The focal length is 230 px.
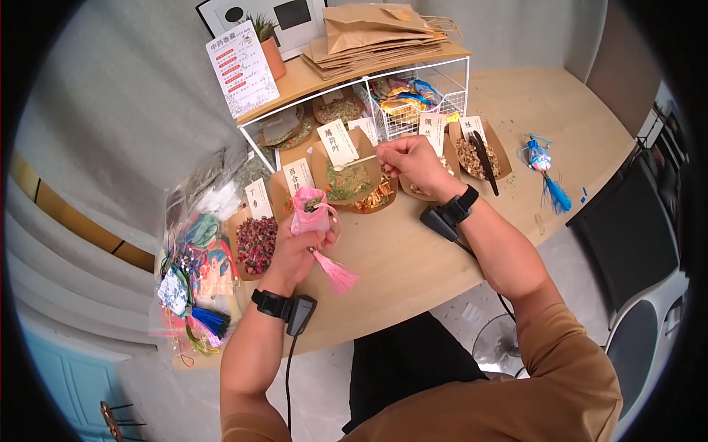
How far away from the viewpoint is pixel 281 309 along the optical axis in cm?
32.5

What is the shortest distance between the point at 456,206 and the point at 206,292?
484 millimetres

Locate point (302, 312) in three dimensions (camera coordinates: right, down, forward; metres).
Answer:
(-0.074, 0.143, 0.326)

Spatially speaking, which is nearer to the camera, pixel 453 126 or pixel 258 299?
pixel 258 299

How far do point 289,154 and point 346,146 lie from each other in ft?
0.47

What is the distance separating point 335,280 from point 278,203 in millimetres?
191

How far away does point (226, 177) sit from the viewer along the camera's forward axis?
0.49 m

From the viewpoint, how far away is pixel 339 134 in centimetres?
44.8

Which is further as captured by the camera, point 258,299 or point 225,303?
point 225,303

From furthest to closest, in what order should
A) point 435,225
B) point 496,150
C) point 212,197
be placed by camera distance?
1. point 212,197
2. point 496,150
3. point 435,225

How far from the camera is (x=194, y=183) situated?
0.49 m

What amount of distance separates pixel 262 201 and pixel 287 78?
27.4cm

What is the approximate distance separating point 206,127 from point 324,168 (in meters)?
0.39

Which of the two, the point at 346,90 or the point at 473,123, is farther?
the point at 346,90

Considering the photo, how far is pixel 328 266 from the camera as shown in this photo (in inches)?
14.85

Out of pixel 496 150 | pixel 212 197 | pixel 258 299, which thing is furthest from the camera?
pixel 212 197

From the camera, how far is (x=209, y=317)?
346 millimetres

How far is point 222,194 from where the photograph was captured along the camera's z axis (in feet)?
1.65

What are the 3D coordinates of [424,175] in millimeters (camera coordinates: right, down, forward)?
(107, -64, 313)

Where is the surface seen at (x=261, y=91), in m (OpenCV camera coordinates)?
(-0.162, -0.233, 0.338)

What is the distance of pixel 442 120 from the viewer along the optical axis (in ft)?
1.37

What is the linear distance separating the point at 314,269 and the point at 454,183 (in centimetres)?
27.1

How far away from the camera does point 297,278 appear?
1.142 feet
